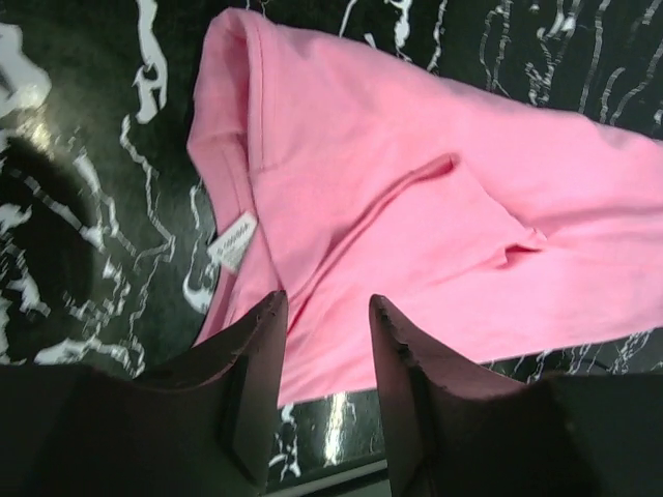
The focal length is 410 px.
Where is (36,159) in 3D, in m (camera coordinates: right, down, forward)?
(-0.129, -0.040, 0.174)

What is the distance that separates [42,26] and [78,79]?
0.020m

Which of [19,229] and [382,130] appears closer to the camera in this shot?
[19,229]

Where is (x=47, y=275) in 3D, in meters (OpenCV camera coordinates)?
(-0.139, 0.011, 0.194)

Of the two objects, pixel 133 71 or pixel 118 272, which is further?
pixel 118 272

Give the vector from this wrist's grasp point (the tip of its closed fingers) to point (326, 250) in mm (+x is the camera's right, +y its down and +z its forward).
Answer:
(-2, -21, 95)

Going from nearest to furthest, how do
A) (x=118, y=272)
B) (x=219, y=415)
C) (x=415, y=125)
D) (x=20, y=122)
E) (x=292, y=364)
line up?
(x=219, y=415), (x=20, y=122), (x=118, y=272), (x=415, y=125), (x=292, y=364)

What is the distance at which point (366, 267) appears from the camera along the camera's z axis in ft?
0.857

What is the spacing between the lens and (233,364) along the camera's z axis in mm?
79

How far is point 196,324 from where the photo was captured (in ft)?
0.782

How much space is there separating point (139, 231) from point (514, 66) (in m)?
0.246

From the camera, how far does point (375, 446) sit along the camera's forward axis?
361 millimetres

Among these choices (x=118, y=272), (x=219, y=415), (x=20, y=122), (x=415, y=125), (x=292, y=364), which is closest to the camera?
(x=219, y=415)

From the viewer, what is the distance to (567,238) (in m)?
0.341

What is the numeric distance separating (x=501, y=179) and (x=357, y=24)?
14.4cm

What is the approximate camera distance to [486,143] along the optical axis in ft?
0.842

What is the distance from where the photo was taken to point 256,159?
0.661 feet

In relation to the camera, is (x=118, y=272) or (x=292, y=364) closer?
(x=118, y=272)

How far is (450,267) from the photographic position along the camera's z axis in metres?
0.293

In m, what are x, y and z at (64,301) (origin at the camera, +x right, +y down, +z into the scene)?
(-0.136, 0.025, 0.203)

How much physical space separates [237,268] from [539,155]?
224 mm

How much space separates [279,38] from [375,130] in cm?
7.4

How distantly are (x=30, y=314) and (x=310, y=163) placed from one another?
0.160 m

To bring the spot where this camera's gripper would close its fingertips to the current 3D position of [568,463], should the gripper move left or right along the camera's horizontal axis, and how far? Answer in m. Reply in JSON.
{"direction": "right", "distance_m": 0.024}

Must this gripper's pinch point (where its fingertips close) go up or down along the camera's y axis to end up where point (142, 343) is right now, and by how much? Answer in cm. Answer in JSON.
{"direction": "down", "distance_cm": 3.3}

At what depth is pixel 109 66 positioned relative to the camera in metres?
0.171

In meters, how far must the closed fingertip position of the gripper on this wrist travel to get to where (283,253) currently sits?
0.089
